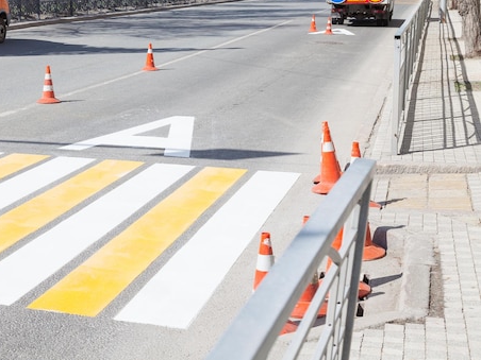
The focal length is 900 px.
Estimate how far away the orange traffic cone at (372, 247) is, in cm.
664.8
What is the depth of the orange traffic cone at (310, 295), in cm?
484.8
